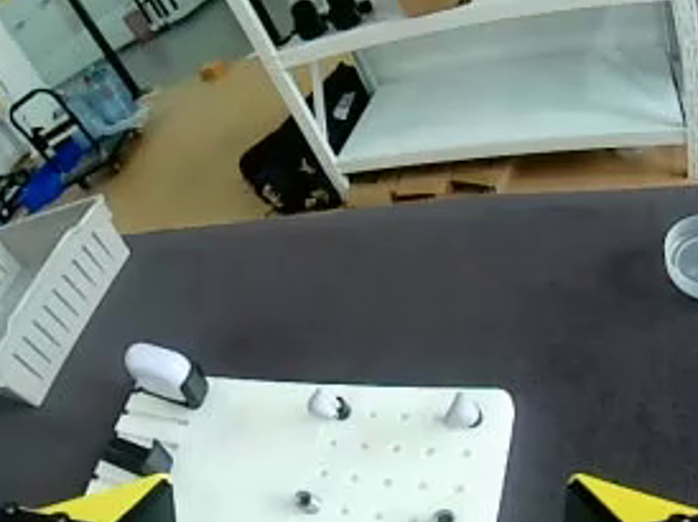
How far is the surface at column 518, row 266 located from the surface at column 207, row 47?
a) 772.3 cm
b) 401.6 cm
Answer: b
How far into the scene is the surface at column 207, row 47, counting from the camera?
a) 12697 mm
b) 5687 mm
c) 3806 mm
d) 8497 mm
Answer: c
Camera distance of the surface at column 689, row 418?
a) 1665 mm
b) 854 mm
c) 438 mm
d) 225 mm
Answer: d
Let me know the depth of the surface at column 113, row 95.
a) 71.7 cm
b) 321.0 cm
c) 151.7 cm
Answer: b
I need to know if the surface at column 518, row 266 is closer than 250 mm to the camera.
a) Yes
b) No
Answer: b
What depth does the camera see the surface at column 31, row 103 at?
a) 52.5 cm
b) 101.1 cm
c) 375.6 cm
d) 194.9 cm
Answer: c
